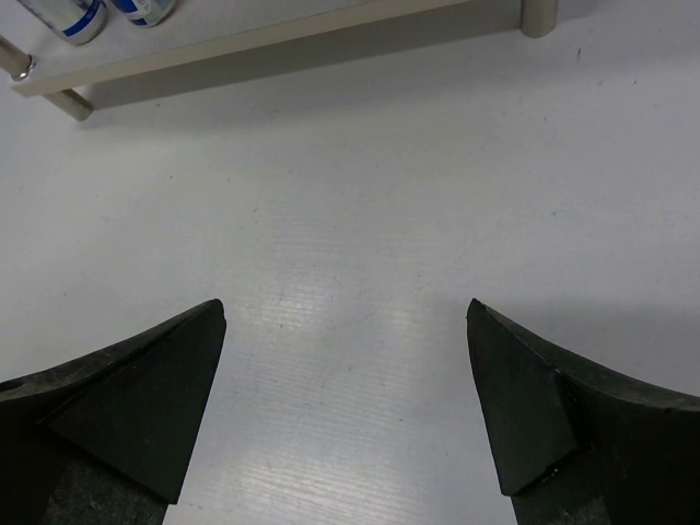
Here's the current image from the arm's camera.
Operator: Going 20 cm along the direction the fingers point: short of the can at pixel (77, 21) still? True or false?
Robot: true
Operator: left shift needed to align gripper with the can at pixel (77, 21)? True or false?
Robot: true
